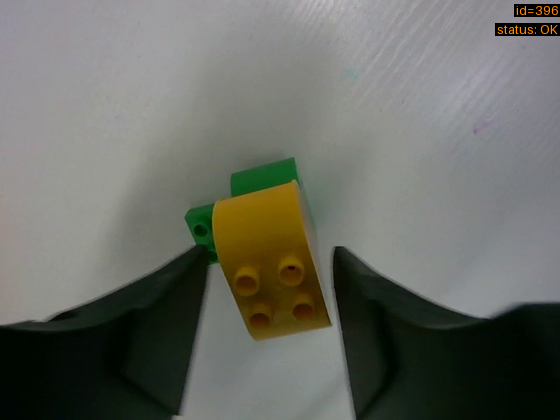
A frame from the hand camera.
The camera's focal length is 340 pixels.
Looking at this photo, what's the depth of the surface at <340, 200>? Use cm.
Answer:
17.8
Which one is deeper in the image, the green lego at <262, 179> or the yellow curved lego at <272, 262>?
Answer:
green lego
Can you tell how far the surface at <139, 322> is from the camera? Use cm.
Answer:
7.9
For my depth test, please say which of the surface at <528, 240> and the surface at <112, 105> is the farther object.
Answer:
surface at <528, 240>
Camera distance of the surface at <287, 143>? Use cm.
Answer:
16.5
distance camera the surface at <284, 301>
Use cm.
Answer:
12.3
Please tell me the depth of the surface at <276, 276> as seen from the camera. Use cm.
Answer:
11.8
